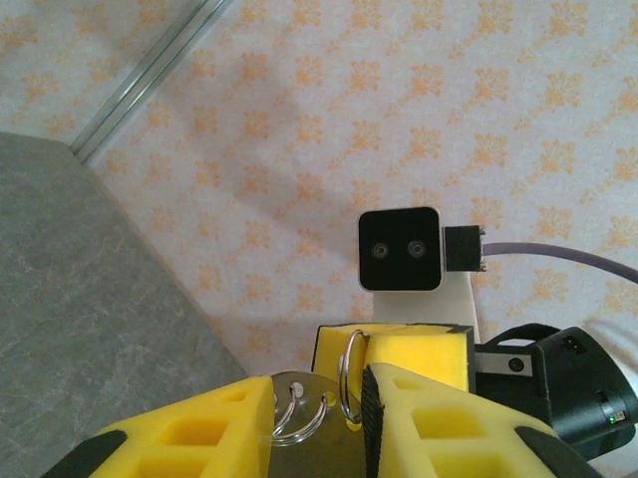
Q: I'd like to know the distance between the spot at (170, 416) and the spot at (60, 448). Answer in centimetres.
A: Approx. 40.2 cm
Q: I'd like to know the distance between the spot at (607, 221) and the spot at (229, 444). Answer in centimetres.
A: Approx. 66.1 cm
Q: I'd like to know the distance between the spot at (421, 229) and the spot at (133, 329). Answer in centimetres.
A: Approx. 47.2 cm
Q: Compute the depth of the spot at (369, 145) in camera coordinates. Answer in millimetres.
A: Approx. 625 mm
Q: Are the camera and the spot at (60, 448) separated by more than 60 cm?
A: No
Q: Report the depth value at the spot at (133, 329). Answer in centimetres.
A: Approx. 53.3 cm
